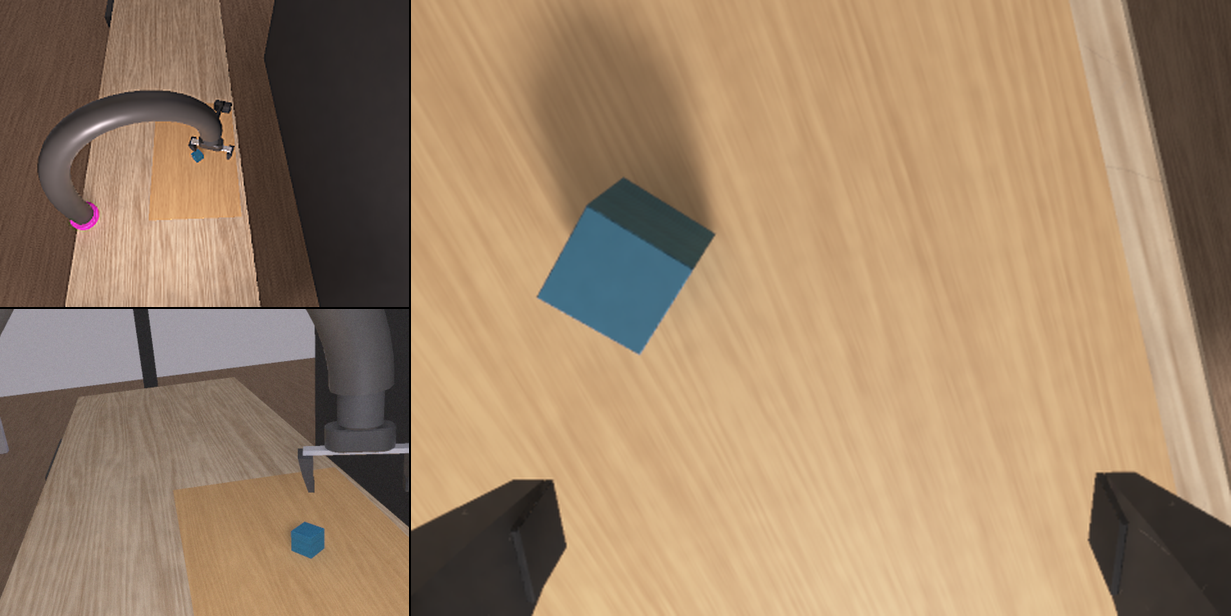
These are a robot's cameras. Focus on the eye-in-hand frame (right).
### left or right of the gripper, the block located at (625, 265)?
That's left.

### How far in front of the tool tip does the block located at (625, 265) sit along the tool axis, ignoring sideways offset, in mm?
66 mm or so.

